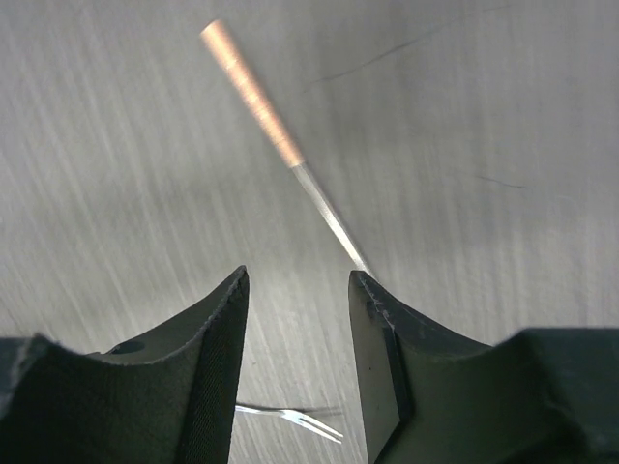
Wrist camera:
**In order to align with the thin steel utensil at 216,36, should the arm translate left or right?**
left

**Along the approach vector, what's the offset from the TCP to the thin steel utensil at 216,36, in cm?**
11.4 cm

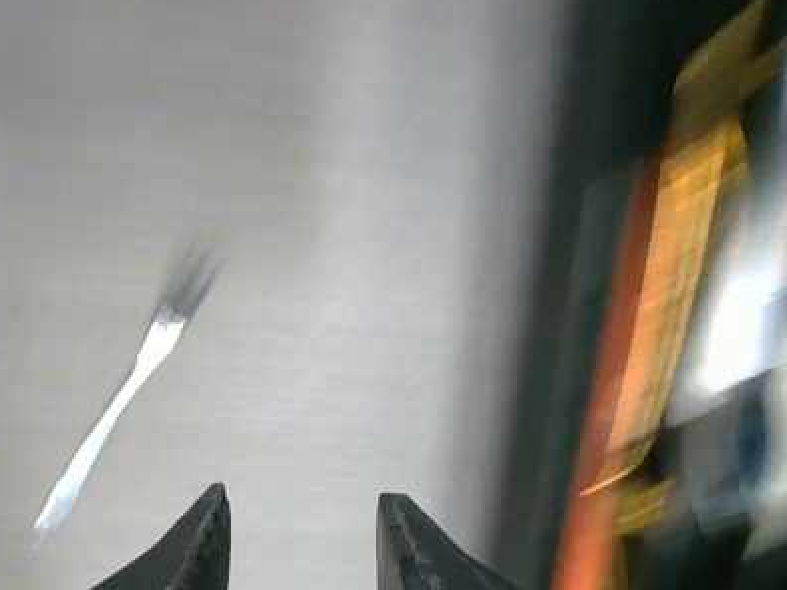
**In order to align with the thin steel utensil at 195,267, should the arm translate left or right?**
left

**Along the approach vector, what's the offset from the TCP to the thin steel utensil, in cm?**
12.7 cm

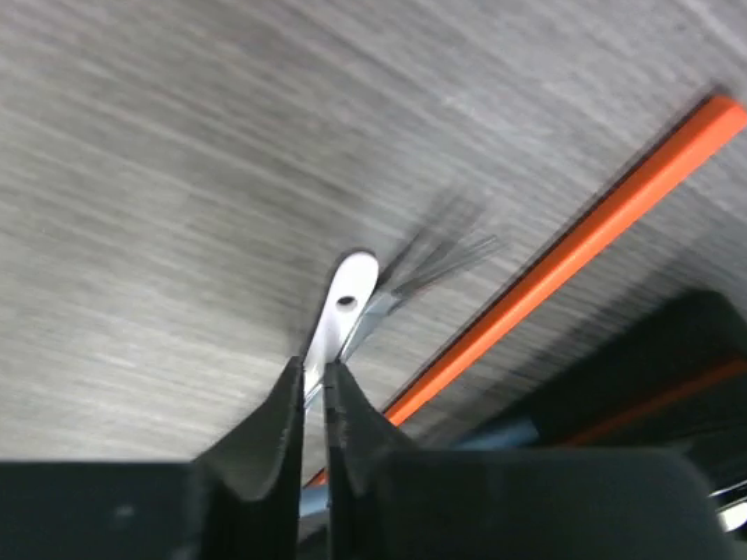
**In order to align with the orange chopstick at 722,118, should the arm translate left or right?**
right

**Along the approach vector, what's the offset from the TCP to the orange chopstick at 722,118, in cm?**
1.4 cm

